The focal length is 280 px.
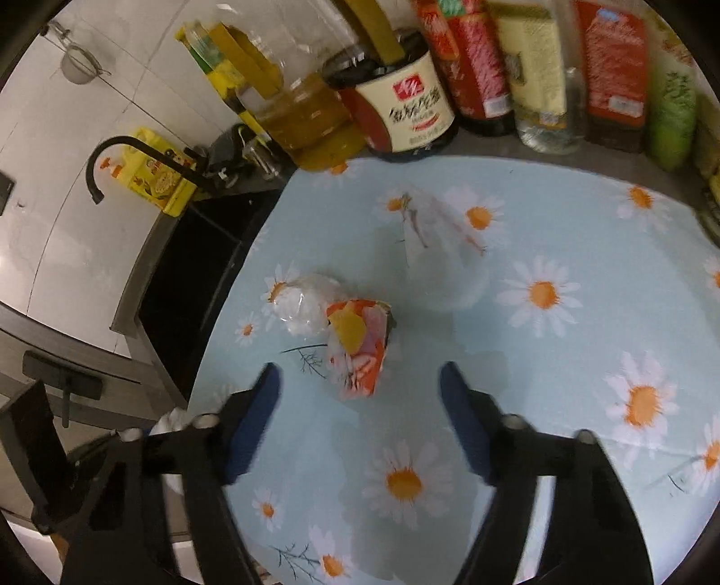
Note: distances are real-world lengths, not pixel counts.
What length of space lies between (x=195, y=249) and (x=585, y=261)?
2.369ft

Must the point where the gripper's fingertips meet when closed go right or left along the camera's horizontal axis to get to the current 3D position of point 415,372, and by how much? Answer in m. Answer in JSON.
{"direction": "right", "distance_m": 0.036}

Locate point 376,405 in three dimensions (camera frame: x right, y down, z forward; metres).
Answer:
(0.013, 0.070, 0.174)

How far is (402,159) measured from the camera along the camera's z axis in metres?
0.237

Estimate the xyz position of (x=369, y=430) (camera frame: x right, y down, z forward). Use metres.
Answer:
(0.009, 0.088, 0.169)

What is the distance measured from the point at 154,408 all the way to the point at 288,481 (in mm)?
310

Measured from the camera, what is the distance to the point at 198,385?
0.274m

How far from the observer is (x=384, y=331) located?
0.164 metres

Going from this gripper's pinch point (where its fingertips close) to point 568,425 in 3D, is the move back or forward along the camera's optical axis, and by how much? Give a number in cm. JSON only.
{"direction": "back", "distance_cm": 1.9}

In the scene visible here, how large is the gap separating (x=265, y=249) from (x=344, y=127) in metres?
0.161

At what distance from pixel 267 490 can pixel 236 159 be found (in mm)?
513

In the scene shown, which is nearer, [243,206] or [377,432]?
[377,432]

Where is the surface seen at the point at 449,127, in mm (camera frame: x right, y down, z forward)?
(85, -158, 209)

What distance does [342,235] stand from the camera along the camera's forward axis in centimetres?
24.5

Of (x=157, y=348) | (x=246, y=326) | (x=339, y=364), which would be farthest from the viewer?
(x=157, y=348)

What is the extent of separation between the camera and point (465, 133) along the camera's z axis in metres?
0.219

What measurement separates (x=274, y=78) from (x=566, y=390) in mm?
335

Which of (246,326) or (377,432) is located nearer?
(377,432)

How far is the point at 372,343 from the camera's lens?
156 millimetres

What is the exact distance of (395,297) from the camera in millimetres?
197

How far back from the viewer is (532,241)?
6.23 inches

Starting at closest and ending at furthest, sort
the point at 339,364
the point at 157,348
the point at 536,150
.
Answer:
the point at 339,364 < the point at 536,150 < the point at 157,348

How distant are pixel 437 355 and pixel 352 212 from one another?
15.4 cm

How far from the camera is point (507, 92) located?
154 millimetres

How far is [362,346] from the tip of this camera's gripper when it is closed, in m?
0.025

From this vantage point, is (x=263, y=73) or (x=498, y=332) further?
(x=263, y=73)

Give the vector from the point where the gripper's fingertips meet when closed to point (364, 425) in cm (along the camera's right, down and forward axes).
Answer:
(0.4, 4.8, 4.3)
